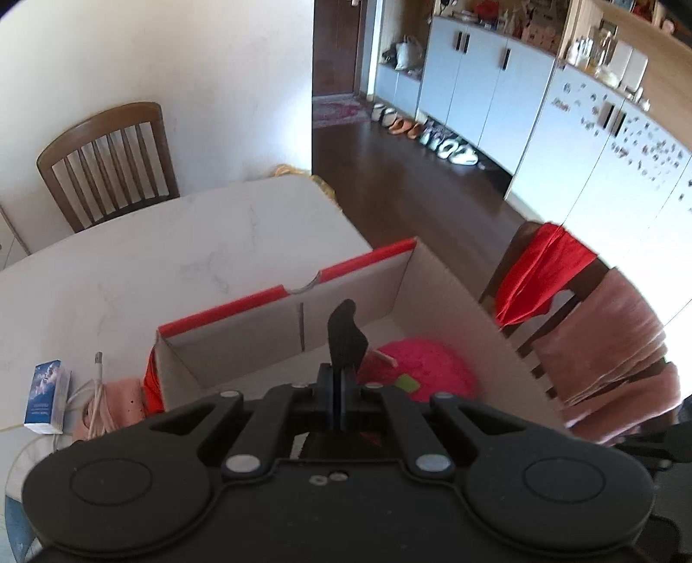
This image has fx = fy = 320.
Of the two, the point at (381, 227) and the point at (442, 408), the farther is the point at (381, 227).
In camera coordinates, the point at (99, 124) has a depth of 65 centimetres.
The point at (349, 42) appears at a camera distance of 217 centimetres.
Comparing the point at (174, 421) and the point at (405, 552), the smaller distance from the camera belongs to the point at (405, 552).
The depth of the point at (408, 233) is 148 centimetres.
